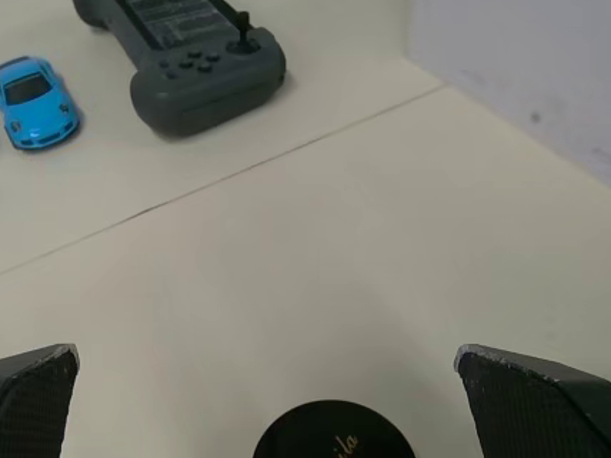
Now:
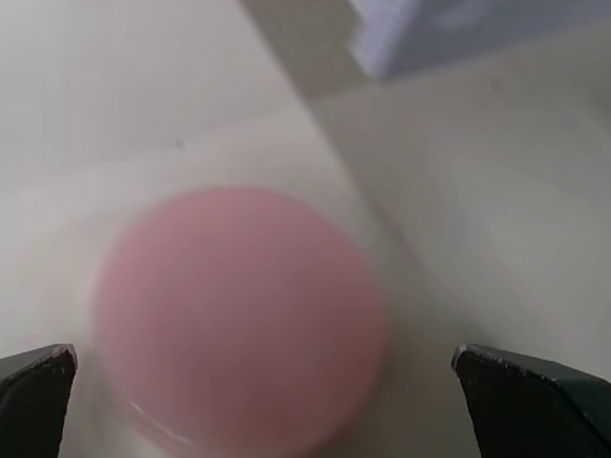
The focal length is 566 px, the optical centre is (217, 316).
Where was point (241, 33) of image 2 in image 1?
out of view
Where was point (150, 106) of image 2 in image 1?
out of view
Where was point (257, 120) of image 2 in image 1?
out of view
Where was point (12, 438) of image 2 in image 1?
on the gripper
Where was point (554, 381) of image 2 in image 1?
on the gripper
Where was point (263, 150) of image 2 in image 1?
out of view
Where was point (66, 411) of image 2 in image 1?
on the gripper
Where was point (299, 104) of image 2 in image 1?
out of view
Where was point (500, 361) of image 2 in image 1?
on the gripper
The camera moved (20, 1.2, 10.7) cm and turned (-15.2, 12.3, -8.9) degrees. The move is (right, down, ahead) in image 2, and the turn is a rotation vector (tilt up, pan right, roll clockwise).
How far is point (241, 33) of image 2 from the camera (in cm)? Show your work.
Same point in image 1: out of view, so can't triangulate
Estimated depth: about 14.1 cm
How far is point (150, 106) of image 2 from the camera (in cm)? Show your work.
Same point in image 1: out of view, so can't triangulate
Estimated depth: about 13.0 cm
